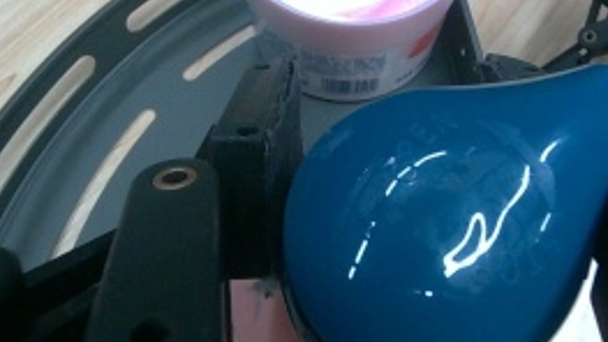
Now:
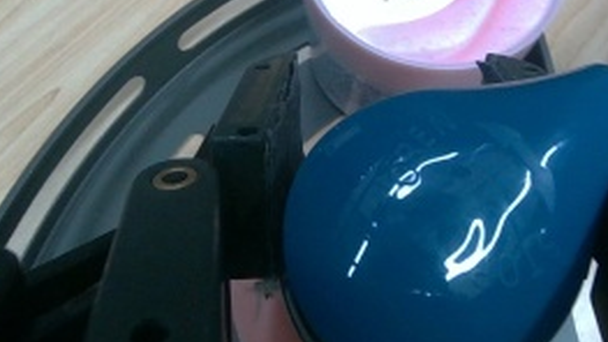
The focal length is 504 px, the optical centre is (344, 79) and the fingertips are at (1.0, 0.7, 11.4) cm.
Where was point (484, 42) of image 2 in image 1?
[398, 0]
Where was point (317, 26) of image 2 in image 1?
out of view
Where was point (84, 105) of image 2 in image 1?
[30, 84]
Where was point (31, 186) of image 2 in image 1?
out of view
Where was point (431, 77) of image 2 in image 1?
[351, 34]
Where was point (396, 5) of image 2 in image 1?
out of view
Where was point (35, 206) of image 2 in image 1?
out of view
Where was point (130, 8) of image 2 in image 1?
out of view
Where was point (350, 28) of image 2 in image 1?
out of view
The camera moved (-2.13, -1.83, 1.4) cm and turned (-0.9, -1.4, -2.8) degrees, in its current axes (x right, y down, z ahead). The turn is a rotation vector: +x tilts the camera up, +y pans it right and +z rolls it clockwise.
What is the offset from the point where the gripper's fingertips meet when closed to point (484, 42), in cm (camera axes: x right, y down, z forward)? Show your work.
In image 1: (398, 0)
Lens distortion: small
With the camera's turn undone = (398, 0) rotated by (0.9, 1.4, 2.8) degrees = (415, -5)
Parallax in x = 415 - 484 = -69 px
Pixels from centre = 415 - 344 = 71 px
Depth = (focal length * move right - pixels from centre * move ahead) / parallax = (504 * (-2.13) - 71 * 1.4) / (-69) = (-1073.52 - 99.4) / (-69) = -1172.92 / (-69) = 17.0 cm
Right of the camera = (x - centre x) * depth / focal length = (484 - 344) * 17.0 / 504 = 4.7 cm
Down from the camera = (y - centre y) * depth / focal length = (42 - 79) * 17.0 / 504 = -1.2 cm
From the fingertips = (right, down, depth) - fingertips = (4.7, -1.2, 17.0) - (1.0, 0.7, 11.4) = (3.7, -1.9, 5.6) cm
Would the fingertips close on that exact spot? no
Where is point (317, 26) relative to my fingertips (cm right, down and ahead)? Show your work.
In image 1: out of view, so can't triangulate
Estimated depth ~ 18.4 cm
Right of the camera = (x - centre x) * depth / focal length = (317 - 344) * 18.4 / 504 = -1.0 cm
Down from the camera = (y - centre y) * depth / focal length = (26 - 79) * 18.4 / 504 = -1.9 cm
From the fingertips = (right, down, depth) - fingertips = (-1.0, -1.9, 18.4) - (1.0, 0.7, 11.4) = (-2.0, -2.6, 7.0) cm
Would the fingertips close on that exact spot? no
